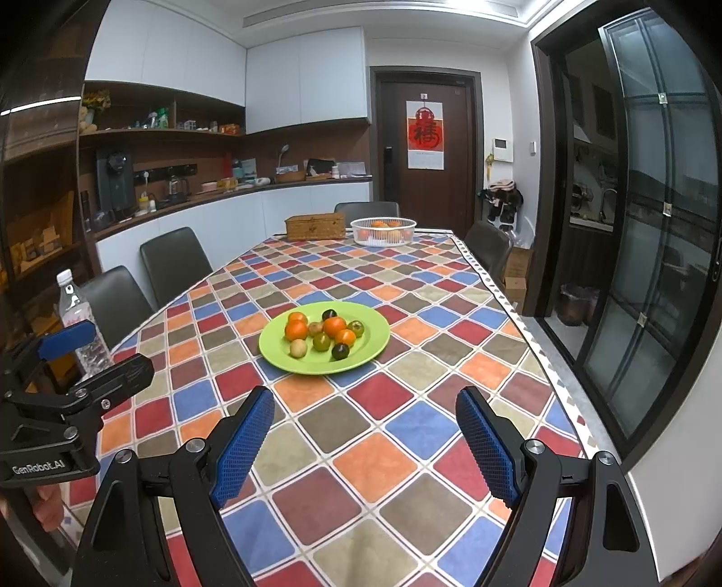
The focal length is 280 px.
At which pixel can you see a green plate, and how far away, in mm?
(372,350), 411 mm

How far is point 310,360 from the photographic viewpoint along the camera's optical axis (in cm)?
41.4

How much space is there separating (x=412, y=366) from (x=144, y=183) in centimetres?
186.0

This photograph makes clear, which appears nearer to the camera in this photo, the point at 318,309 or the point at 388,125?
the point at 318,309

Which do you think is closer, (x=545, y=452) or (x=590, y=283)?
(x=545, y=452)

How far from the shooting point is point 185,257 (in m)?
1.129

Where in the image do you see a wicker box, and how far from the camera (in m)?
(316, 227), 1.120 m

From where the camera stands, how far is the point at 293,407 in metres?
0.334

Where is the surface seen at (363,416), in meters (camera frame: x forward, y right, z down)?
(0.320, -0.002, 0.127)

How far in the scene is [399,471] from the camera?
24.9 cm

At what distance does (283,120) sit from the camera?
1.738 meters

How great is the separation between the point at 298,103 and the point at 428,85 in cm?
118.7

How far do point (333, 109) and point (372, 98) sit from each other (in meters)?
0.381

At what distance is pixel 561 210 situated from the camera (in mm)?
1511

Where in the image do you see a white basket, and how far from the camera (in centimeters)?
(382, 231), 98.0 centimeters

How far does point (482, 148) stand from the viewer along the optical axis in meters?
1.950

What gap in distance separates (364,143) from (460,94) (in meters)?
1.058

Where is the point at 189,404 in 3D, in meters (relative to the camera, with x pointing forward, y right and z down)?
(0.324, -0.251, 0.134)

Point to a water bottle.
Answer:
[76,309]

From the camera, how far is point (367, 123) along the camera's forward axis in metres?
1.880

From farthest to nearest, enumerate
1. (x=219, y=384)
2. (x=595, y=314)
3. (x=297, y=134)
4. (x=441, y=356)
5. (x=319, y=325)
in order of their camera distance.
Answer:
1. (x=297, y=134)
2. (x=595, y=314)
3. (x=319, y=325)
4. (x=441, y=356)
5. (x=219, y=384)
